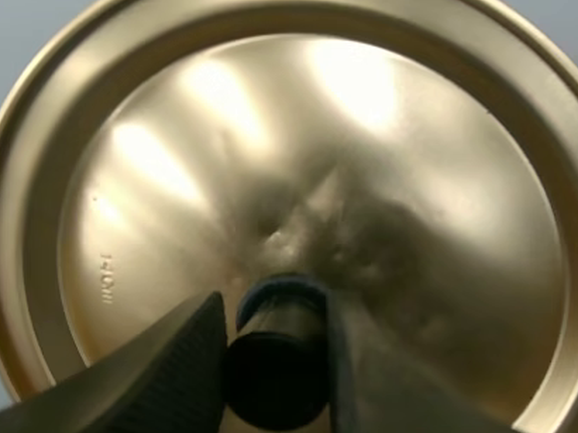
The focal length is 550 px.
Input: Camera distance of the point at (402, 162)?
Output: Around 0.148 m.
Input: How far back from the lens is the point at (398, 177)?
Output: About 0.149 m from the camera.
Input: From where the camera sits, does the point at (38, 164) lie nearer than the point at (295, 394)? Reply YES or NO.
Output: NO.
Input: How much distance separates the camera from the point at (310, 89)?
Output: I'd say 0.149 m.
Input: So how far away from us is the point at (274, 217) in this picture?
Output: The depth is 0.156 m.
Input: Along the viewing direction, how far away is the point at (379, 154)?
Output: Approximately 0.149 m.
